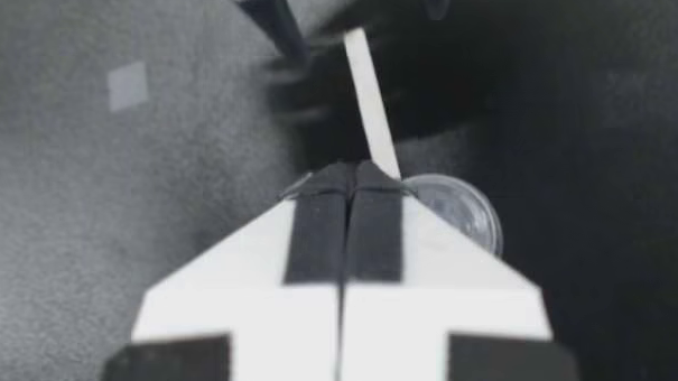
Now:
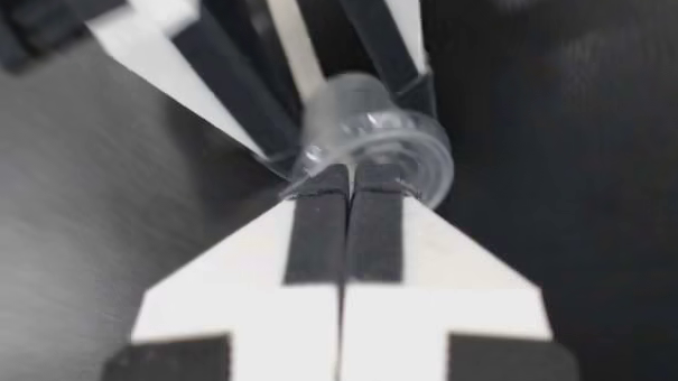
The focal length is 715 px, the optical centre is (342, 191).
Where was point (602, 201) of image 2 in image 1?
[624, 303]
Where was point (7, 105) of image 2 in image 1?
[109, 145]
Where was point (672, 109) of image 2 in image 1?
out of view
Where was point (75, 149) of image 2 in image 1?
[169, 193]
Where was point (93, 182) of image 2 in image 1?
[183, 224]
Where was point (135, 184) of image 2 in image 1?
[221, 231]
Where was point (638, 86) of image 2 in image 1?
[662, 214]
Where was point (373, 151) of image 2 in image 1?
hidden
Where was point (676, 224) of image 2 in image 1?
out of view
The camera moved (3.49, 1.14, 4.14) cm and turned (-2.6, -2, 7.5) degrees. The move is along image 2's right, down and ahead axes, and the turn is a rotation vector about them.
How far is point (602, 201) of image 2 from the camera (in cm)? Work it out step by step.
Same point in image 1: (624, 303)
Lens distortion: small
Without the rotation = (624, 303) rotated by (2.6, 2, -7.5) degrees = (662, 232)
Shift in x = 662 - 602 = 60 px
Pixels from centre = 662 - 342 = 320 px
Depth = (focal length × move right - pixels from centre × move ahead) / shift = (715 × 3.49 - 320 × 4.14) / 60 = (2495.35 - 1324.8) / 60 = 1170.55 / 60 = 19.5 cm
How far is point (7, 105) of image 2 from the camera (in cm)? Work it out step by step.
Same point in image 1: (109, 145)
Lens distortion: small
Without the rotation = (109, 145) rotated by (2.6, 2, -7.5) degrees = (130, 142)
Shift in x = 130 - 7 = 123 px
Pixels from centre = 130 - 342 = -212 px
Depth = (focal length × move right - pixels from centre × move ahead) / shift = (715 × 3.49 - (-212) × 4.14) / 123 = (2495.35 - (-877.68)) / 123 = 3373.03 / 123 = 27.4 cm
